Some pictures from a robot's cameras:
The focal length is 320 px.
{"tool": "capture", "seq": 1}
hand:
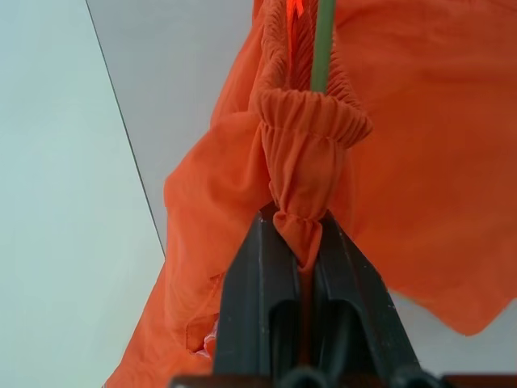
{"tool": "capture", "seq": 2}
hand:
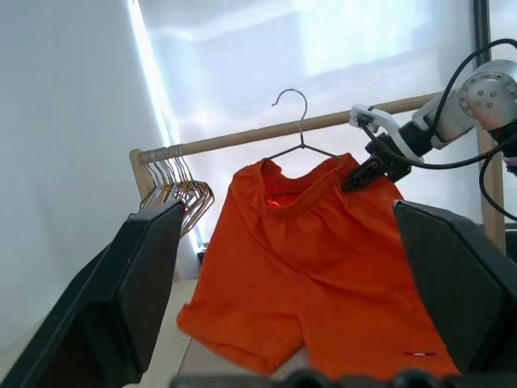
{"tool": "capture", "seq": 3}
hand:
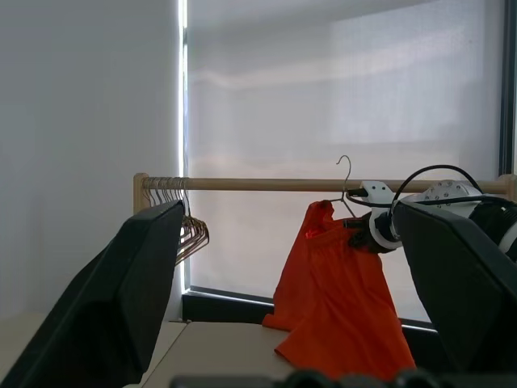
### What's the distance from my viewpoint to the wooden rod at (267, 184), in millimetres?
690

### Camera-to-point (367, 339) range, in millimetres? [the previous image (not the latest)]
427

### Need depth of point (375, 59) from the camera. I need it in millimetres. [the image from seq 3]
1227

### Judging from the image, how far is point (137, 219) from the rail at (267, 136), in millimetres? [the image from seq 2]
656

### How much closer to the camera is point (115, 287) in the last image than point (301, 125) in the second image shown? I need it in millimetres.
615

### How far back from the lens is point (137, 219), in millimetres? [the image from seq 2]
81

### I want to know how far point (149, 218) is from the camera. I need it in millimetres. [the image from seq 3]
80

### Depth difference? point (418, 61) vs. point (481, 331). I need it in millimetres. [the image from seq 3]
1125

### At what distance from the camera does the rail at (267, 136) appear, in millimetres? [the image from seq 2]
719

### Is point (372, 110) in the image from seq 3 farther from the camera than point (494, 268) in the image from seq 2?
Yes

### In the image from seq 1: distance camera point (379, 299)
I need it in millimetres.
62

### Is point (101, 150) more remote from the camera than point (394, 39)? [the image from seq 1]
Yes

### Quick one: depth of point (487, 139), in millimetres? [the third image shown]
1155

